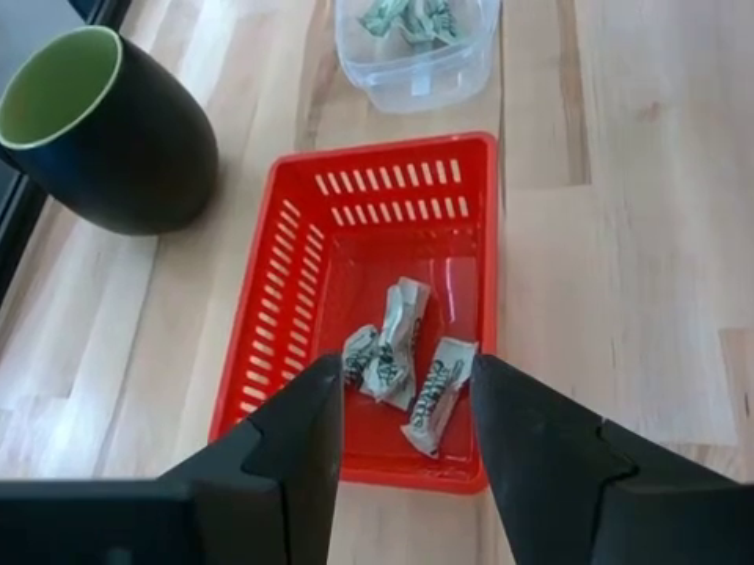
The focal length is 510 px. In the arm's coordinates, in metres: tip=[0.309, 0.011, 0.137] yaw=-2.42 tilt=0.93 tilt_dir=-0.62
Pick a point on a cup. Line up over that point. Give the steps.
Cup: at (104, 134)
Where the gripper would land: (463, 463)
Error right in the picture ~ -0.158 m
Error up in the picture ~ 0.161 m
Picture right, in the arm's axes = (cos(yaw), sin(yaw)) = (cos(-2.42), sin(-2.42)) = (-0.751, -0.661)
Picture up, in the arm's axes = (-sin(yaw), cos(yaw)) = (0.661, -0.751)
Move = error right * picture right + error up * picture up = -0.158 * (-0.751, -0.661) + 0.161 * (0.661, -0.751) = (0.225, -0.016) m
Goal = tip + move = (0.309, 0.011) + (0.225, -0.016) = (0.534, -0.005) m
Length of the move = sqrt(0.225**2 + (-0.016)**2) = 0.226 m
Lined up already (within 0.02 m)? 0.226 >= 0.02, so no
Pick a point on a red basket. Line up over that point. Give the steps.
Red basket: at (377, 211)
Where the gripper would land: (463, 463)
Error right in the picture ~ -0.034 m
Error up in the picture ~ 0.137 m
Picture right, in the arm's axes = (cos(yaw), sin(yaw)) = (cos(-2.42), sin(-2.42)) = (-0.751, -0.661)
Picture up, in the arm's axes = (-sin(yaw), cos(yaw)) = (0.661, -0.751)
Move = error right * picture right + error up * picture up = -0.034 * (-0.751, -0.661) + 0.137 * (0.661, -0.751) = (0.116, -0.080) m
Goal = tip + move = (0.309, 0.011) + (0.116, -0.080) = (0.425, -0.069) m
Length of the move = sqrt(0.116**2 + (-0.080)**2) = 0.141 m
Lined up already (within 0.02 m)? 0.141 >= 0.02, so no
